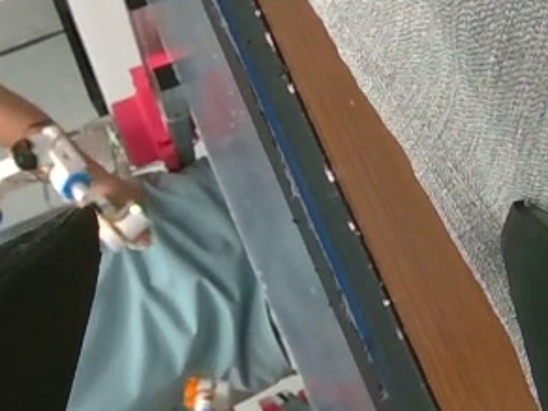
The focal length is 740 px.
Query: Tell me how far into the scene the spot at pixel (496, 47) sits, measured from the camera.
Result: 12.7 cm from the camera.
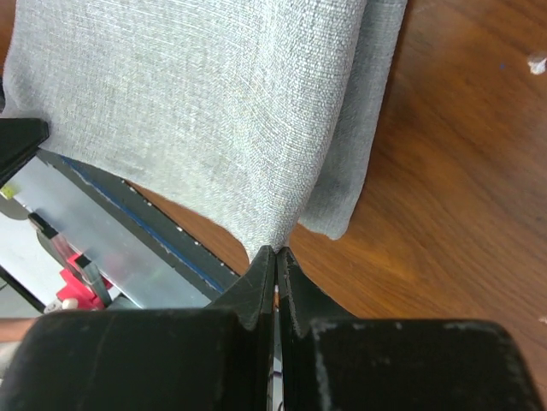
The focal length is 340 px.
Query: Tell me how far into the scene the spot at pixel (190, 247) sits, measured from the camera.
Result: 36.8 cm from the camera.
